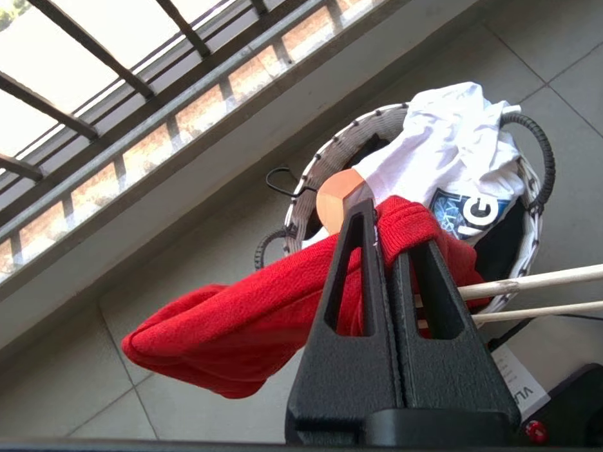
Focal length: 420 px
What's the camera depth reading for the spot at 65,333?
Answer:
That's 112 cm.
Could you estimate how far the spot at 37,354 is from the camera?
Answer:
Depth: 113 cm.
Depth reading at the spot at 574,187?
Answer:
84 cm from the camera.
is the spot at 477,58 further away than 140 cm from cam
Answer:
nope
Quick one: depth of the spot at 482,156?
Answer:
Around 55 cm.
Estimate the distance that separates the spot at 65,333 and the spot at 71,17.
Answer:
The distance is about 79 cm.
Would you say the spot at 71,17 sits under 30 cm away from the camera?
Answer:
nope
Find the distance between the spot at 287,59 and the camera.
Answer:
I'd say 80 cm.
